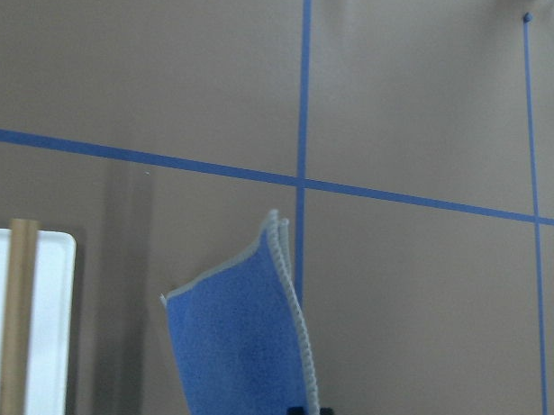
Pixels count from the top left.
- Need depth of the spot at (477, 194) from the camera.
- Roughly 22 inches
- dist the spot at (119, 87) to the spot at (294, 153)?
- Roughly 7 inches
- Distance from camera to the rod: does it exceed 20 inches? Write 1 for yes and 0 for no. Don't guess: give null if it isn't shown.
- 0
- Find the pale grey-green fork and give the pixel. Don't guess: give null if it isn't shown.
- null
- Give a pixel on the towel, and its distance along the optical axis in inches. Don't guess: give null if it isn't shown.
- (236, 349), 9 inches
